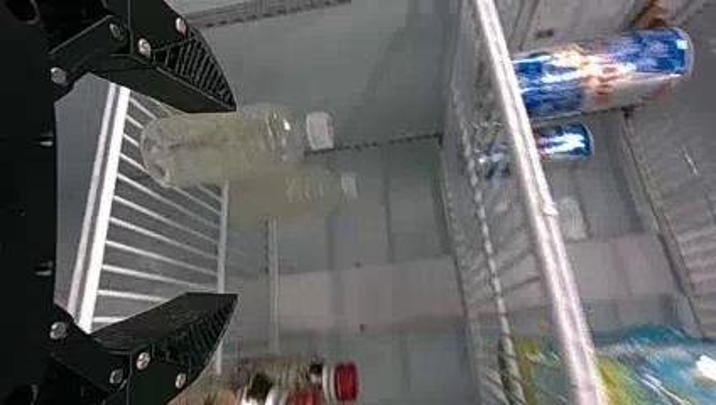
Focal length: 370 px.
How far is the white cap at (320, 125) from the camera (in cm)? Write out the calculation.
Physical size ~ 3.0 cm
Edge pixels: (320, 112), (320, 149)
Apparent size = 149 - 112 = 37 px
Depth = focal length * physical size / apparent size = 370 * 3.0 / 37 = 30.0 cm
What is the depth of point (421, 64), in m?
0.426
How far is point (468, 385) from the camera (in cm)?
50.0
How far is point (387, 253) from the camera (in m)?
0.570
